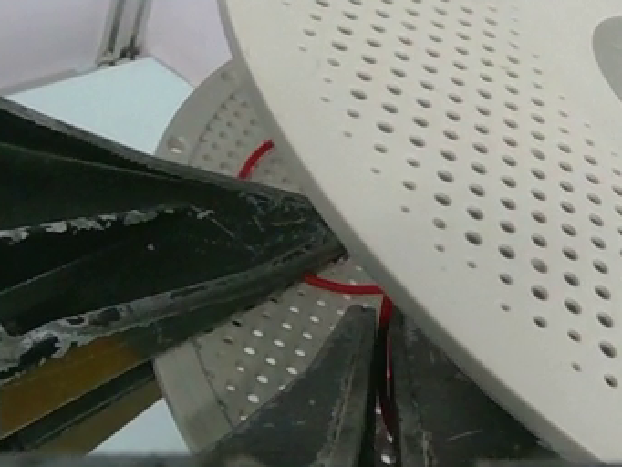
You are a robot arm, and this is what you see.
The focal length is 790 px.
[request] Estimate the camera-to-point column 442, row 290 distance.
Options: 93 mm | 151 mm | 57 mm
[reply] 93 mm
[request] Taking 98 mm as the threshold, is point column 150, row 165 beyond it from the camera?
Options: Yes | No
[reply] Yes
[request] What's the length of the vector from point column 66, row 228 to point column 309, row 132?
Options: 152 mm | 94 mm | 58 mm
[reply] 58 mm
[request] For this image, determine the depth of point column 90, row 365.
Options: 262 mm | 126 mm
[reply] 126 mm
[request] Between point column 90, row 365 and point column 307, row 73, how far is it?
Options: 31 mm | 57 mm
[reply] 57 mm
